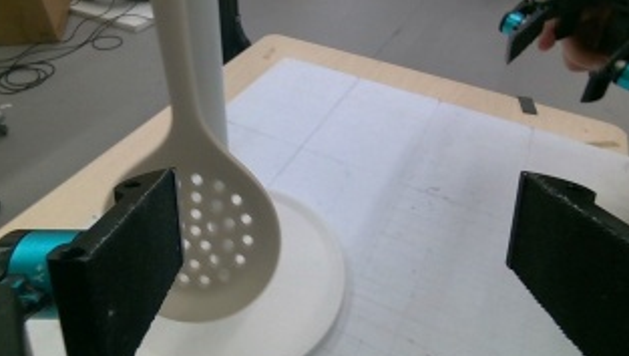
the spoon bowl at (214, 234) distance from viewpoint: 25 cm
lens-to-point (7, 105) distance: 161 cm
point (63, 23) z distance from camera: 208 cm
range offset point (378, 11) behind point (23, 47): 57 cm
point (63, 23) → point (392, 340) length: 233 cm
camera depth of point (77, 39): 203 cm
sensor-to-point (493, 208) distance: 48 cm
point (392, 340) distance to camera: 36 cm
